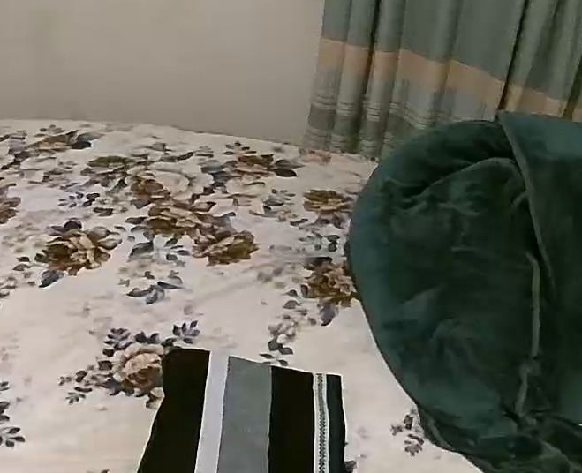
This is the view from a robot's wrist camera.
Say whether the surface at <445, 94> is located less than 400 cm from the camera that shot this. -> Yes
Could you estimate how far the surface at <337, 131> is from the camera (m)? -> ~1.705 m
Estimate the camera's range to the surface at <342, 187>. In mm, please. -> ~1440 mm
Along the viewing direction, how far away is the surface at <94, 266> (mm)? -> ~1053 mm
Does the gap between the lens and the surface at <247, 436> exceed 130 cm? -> No
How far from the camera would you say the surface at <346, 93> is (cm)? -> ~163.8 cm
